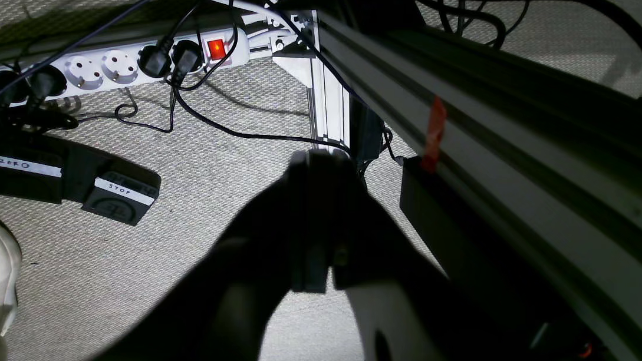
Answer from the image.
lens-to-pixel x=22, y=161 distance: 20 in.
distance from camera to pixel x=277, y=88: 22 in.
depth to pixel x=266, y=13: 19 in.
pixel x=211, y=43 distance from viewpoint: 19 in.
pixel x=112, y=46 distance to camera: 18 in.
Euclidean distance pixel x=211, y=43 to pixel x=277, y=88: 5 in.
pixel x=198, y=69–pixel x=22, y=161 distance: 13 in.
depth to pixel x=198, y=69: 20 in.
